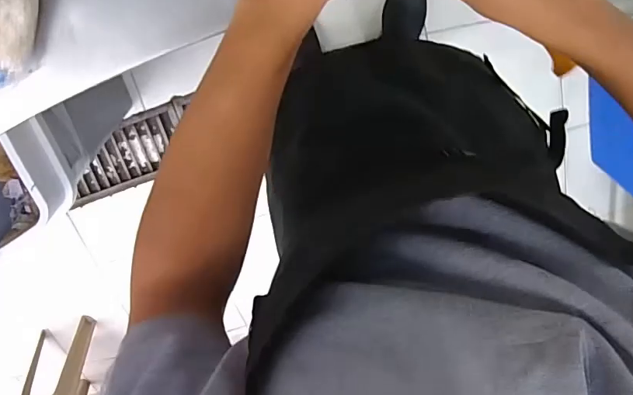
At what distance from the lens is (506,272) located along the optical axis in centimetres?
20.4

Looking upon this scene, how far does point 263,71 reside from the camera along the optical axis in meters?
0.28

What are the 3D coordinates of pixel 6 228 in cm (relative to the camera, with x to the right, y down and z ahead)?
(-59.5, 5.4, 76.3)

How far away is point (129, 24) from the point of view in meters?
0.38

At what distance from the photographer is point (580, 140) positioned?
4.627ft

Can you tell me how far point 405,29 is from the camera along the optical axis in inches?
46.23

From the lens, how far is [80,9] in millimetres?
374

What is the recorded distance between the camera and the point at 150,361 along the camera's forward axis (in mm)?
243

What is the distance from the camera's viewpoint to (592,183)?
1.48 m

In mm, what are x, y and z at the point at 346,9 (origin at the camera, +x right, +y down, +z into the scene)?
(65, -496, 1190)

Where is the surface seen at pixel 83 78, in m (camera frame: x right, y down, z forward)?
(-0.220, -0.107, 0.395)

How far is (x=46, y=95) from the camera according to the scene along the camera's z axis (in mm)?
399
